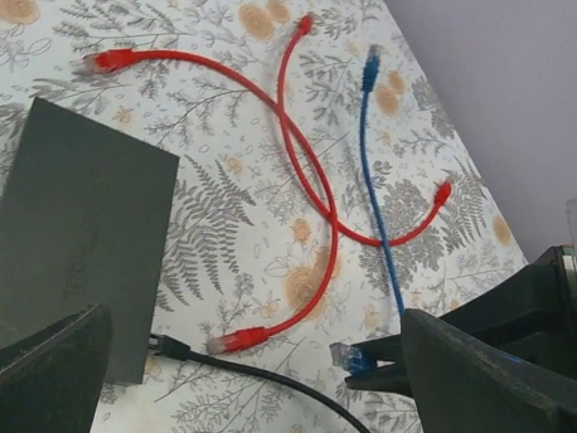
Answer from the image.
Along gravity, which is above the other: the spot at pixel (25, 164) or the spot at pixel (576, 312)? spot at pixel (576, 312)
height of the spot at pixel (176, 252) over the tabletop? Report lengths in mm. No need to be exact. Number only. 0
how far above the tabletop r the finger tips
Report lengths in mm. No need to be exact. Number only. 189
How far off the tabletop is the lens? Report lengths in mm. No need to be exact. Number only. 310
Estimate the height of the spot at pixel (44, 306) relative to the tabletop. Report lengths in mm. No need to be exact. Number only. 25
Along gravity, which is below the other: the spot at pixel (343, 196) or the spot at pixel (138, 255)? spot at pixel (343, 196)
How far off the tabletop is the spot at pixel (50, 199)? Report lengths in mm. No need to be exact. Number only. 25
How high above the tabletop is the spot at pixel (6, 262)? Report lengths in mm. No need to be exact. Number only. 25
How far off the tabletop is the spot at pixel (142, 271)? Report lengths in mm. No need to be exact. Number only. 24
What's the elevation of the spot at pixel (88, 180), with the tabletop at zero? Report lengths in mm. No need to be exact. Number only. 25
